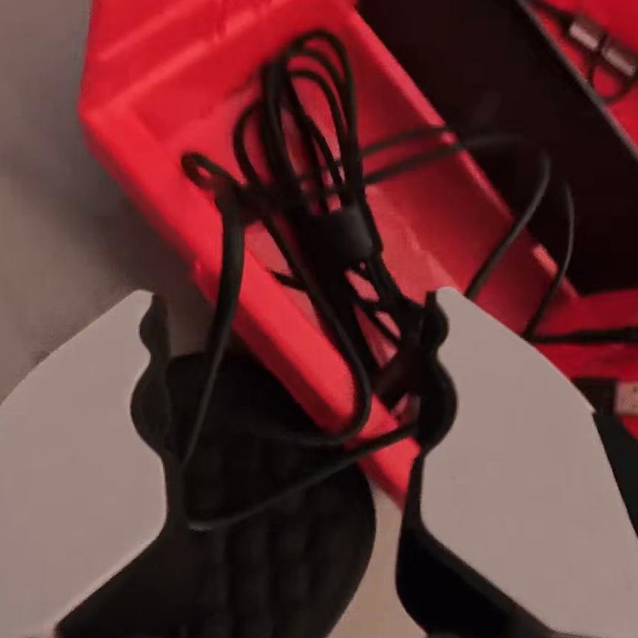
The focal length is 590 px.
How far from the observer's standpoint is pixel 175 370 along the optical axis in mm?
229

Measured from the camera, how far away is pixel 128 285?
0.243 meters

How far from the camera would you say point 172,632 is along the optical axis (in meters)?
0.209

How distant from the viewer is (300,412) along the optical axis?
242 millimetres

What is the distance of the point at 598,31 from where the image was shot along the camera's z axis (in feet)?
1.088

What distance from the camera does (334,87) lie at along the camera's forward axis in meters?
0.275

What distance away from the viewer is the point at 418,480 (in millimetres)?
80
